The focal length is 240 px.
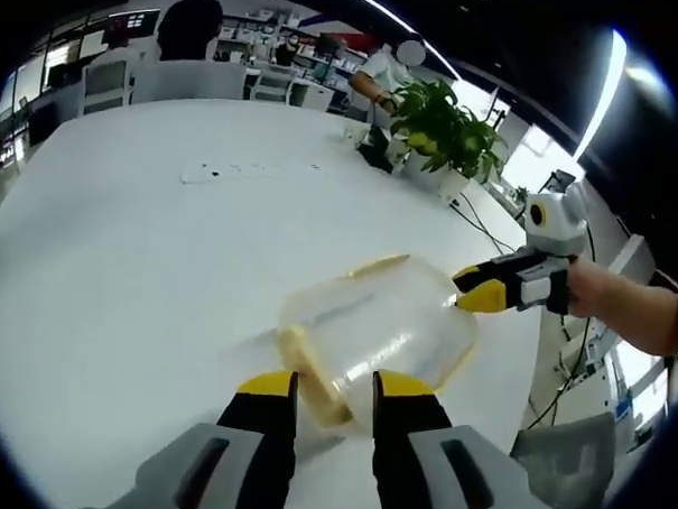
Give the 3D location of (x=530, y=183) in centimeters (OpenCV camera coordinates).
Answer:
(402.7, -154.1, 361.6)

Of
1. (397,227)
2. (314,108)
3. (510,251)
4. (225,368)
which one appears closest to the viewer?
(225,368)

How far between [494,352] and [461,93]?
21.569 feet

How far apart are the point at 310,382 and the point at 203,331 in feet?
0.365

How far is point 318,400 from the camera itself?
0.109m

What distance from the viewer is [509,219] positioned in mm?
1190

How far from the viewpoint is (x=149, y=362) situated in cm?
12.6

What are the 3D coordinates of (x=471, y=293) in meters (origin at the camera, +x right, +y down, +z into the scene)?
(0.119, 0.034, 0.188)

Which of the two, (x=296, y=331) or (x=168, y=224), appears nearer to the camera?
(x=296, y=331)

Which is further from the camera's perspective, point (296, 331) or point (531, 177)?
point (531, 177)

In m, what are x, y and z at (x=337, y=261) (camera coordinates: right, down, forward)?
(-0.001, 0.009, 0.293)

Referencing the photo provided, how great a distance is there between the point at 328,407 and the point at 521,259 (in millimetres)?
253

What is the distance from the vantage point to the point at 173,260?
19.6 centimetres

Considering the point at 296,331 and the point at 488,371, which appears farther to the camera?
the point at 488,371

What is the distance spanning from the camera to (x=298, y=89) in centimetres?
265.2

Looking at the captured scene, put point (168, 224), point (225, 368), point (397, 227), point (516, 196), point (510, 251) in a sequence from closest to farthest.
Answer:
1. point (225, 368)
2. point (168, 224)
3. point (397, 227)
4. point (510, 251)
5. point (516, 196)

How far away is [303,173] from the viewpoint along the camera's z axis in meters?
0.423

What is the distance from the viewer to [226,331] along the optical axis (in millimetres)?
177

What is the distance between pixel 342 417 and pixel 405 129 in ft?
2.297

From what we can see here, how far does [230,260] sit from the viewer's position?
0.228 metres

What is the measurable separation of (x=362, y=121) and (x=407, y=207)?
1.045 metres

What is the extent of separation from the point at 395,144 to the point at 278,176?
46.8cm

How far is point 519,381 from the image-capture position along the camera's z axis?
27.1 centimetres
